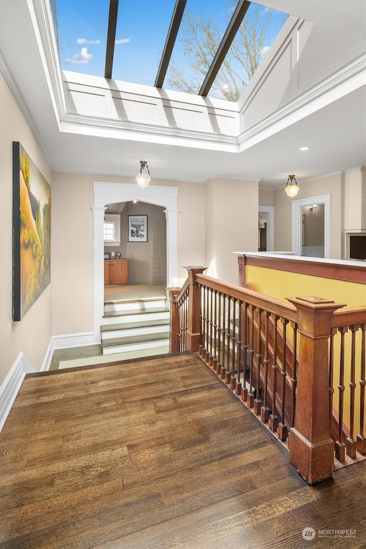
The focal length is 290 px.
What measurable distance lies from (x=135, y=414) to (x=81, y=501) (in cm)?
69

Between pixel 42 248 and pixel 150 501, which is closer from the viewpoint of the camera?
pixel 150 501

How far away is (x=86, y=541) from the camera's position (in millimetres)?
1155

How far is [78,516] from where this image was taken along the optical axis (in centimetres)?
126

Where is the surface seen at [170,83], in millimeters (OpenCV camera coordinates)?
(-163, -2410, 3621)

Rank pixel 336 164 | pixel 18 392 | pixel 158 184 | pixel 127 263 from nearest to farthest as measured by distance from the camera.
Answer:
pixel 18 392 → pixel 336 164 → pixel 158 184 → pixel 127 263

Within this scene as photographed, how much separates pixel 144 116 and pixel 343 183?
3.65 m

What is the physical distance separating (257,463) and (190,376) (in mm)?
1064

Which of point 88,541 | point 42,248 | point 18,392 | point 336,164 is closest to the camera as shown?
point 88,541

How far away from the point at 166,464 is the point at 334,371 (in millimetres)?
2246

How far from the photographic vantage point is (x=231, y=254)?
18.1ft

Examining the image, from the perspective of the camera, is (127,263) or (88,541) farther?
(127,263)

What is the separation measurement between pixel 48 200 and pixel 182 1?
2855 millimetres

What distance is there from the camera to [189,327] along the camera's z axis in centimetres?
313

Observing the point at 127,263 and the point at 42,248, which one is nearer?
the point at 42,248

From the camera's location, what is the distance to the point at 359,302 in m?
2.57

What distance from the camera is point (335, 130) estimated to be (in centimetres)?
328

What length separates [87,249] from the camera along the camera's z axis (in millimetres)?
5090

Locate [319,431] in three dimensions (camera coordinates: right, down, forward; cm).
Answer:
(68, 78, 143)

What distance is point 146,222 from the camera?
8250 millimetres

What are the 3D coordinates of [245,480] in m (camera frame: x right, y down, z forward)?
(0.31, 1.04, 1.44)

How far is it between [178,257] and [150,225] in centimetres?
290

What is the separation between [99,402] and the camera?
2.17m
